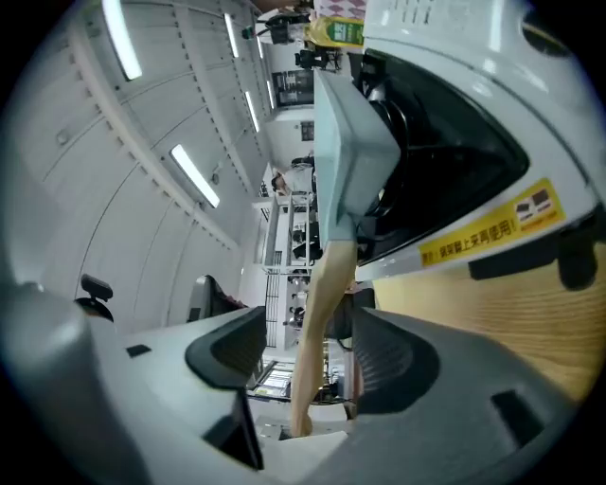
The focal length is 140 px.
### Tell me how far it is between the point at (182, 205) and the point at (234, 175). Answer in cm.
Somewhere around 197.8 cm.

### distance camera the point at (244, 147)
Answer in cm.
That's 367.6 cm.

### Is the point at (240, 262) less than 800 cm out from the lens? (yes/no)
yes

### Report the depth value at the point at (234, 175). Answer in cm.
335.8 cm from the camera.

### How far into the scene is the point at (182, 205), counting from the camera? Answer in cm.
Roughly 175.2 cm from the viewpoint.

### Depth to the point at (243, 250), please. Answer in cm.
The camera is 361.6 cm from the point at (243, 250).

